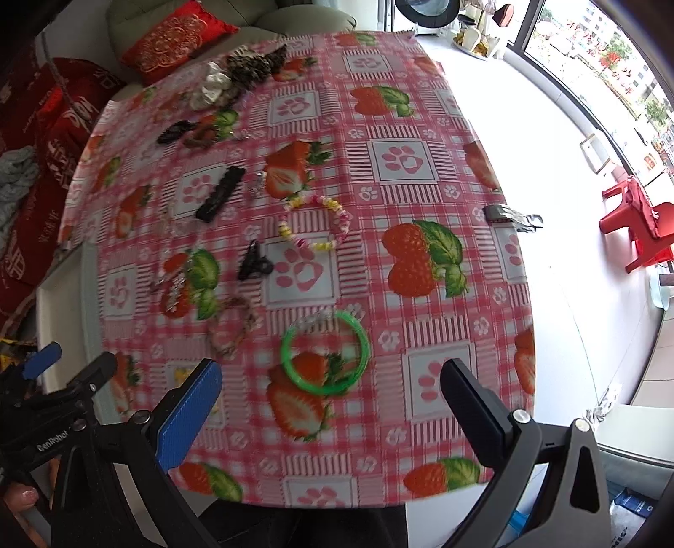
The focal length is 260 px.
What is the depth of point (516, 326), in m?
0.222
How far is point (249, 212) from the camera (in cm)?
26.9
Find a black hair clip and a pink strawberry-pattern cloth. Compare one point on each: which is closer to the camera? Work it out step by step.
Black hair clip: pixel (253, 265), depth: about 24.7 cm
Pink strawberry-pattern cloth: pixel (361, 122), depth: about 28.6 cm
Depths: 24.7 < 28.6
Answer: black hair clip
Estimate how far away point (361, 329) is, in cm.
23.2
